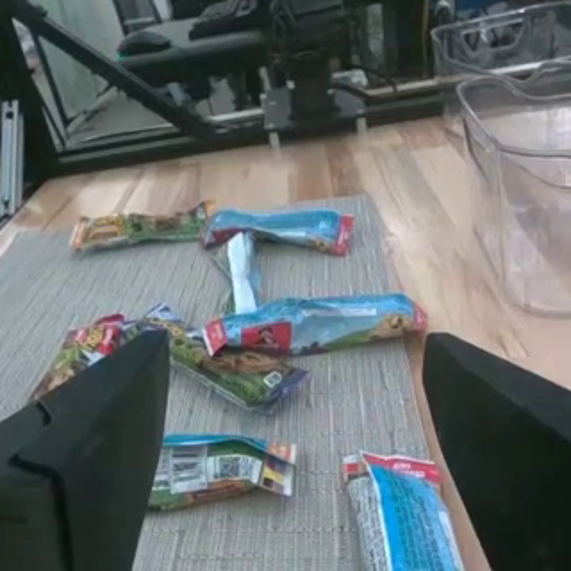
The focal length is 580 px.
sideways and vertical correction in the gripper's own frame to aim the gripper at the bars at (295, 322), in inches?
0.8 in right, 4.0 in down

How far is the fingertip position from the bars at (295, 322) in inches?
9.0 in

